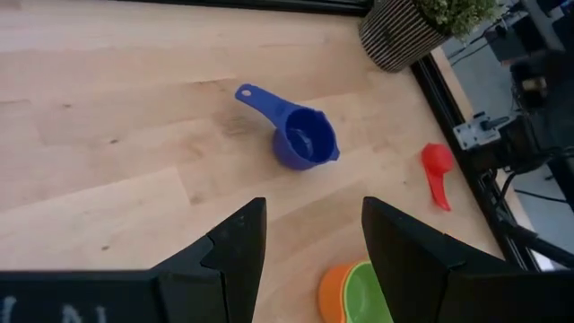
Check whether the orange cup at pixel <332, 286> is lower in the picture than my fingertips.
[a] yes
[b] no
[a] yes
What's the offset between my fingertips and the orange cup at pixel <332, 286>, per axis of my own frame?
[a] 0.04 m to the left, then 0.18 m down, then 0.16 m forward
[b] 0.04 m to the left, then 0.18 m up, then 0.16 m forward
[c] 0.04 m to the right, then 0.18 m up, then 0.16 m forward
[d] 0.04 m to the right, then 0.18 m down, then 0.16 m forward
[d] 0.04 m to the right, then 0.18 m down, then 0.16 m forward
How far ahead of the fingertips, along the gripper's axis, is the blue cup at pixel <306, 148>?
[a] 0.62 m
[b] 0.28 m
[b] 0.28 m
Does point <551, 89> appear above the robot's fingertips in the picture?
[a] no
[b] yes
[b] yes
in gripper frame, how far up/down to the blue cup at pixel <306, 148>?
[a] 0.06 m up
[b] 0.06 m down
[b] 0.06 m down
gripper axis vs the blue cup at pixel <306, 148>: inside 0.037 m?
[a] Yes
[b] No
[b] No
